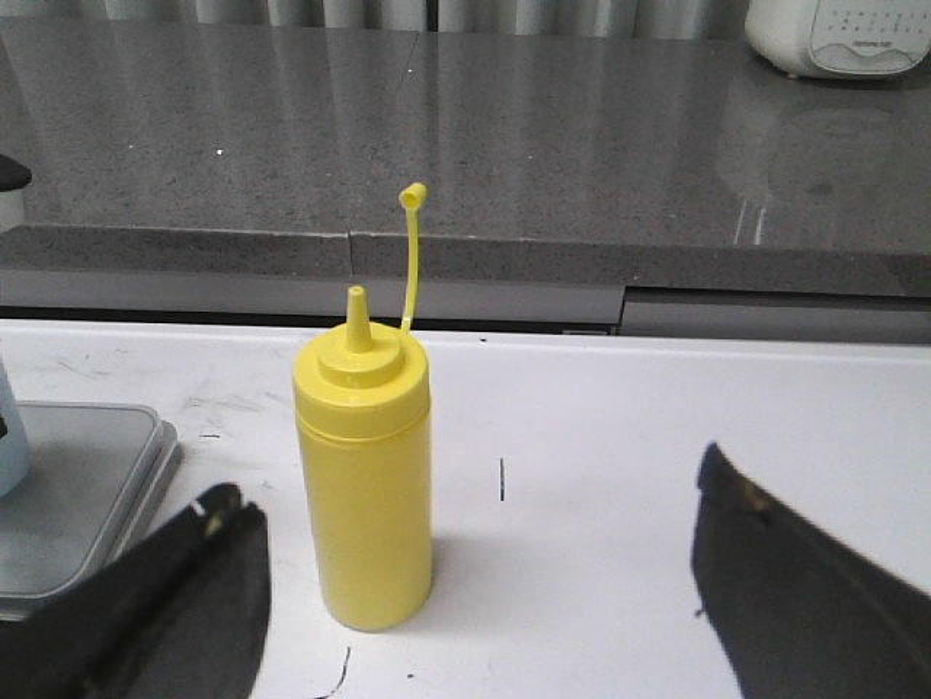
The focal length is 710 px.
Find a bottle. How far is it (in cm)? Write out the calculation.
Pixel: (365, 497)
Opposite edges: (296, 409), (431, 407)
Span in pixels = sqrt((431 - 296)^2 + (409 - 407)^2) = 135 px
Real span ≈ 5.9 cm
Depth = focal length * real span / span in pixels = 710 * 5.9 / 135 = 31.0 cm
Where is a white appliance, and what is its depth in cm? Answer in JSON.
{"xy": [837, 35], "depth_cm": 81.7}
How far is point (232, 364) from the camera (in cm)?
56.9
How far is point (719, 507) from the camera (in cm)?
9.8
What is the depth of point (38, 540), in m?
0.391
